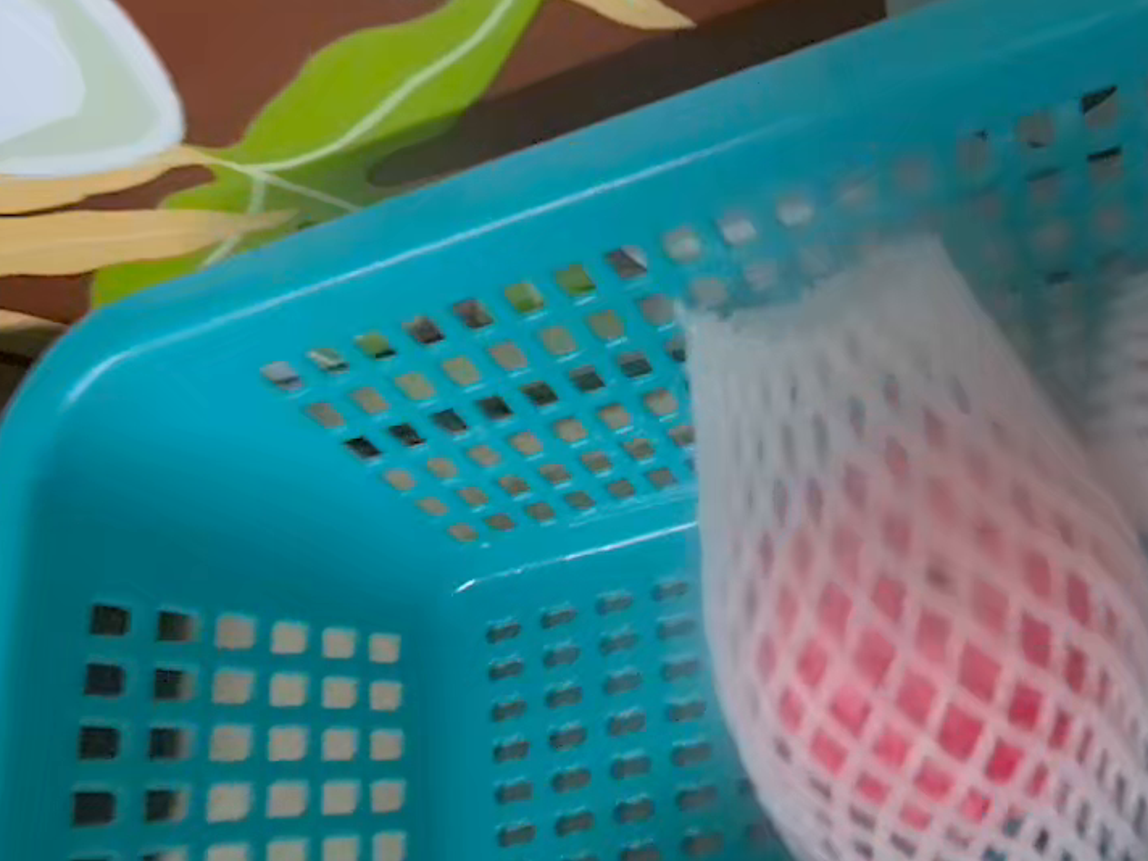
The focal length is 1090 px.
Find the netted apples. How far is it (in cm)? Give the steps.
Pixel: (932, 666)
Edges: (716, 696), (1138, 535)
Size in the image = sqrt((1138 - 716)^2 + (696 - 535)^2) = 452 px
Physical size: about 7.6 cm
Depth = focal length * physical size / size in the image = 1090 * 7.6 / 452 = 18.3 cm
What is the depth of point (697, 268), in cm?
19.8
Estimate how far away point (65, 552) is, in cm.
20.3
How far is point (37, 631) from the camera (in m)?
0.195
